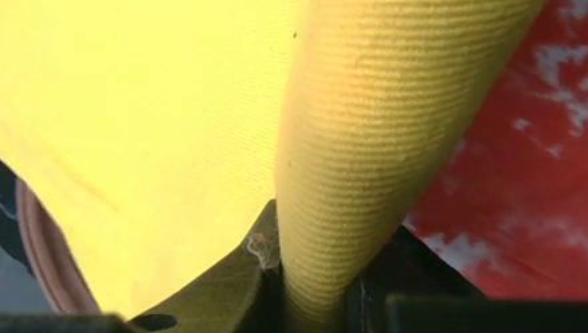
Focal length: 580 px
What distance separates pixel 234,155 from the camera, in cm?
Approx. 20.1 centimeters

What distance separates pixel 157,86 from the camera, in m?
Approx. 0.215 meters

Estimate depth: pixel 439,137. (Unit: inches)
Approx. 3.4 inches

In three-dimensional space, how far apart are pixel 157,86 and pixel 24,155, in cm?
Approx. 9.7 centimeters

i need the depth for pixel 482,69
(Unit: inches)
Approx. 3.2 inches

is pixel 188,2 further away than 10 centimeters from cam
Yes

